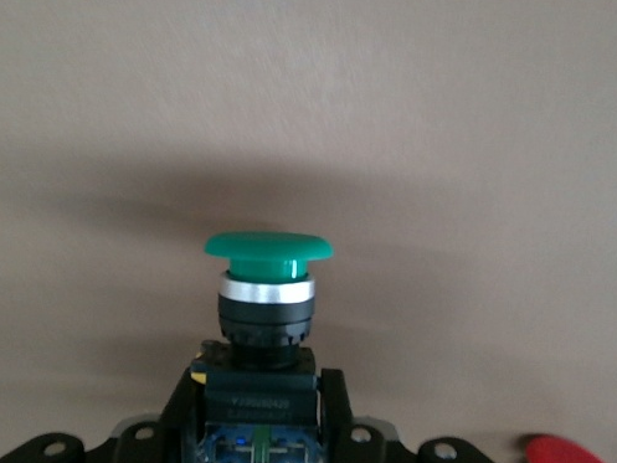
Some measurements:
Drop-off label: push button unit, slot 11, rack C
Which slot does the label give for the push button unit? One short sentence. The label says slot 11.
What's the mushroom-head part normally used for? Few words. Pressing to trigger a machine or circuit
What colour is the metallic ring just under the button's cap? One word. Silver
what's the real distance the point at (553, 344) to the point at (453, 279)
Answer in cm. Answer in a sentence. From the point at (553, 344) to the point at (453, 279) it is 6.0 centimetres.
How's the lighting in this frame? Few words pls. Dim, with soft shadows
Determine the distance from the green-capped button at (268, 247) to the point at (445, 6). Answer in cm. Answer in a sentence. The actual distance between the green-capped button at (268, 247) and the point at (445, 6) is close to 12.9 centimetres.
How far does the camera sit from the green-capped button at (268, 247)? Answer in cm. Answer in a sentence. The camera is separated from the green-capped button at (268, 247) by 13.7 centimetres.
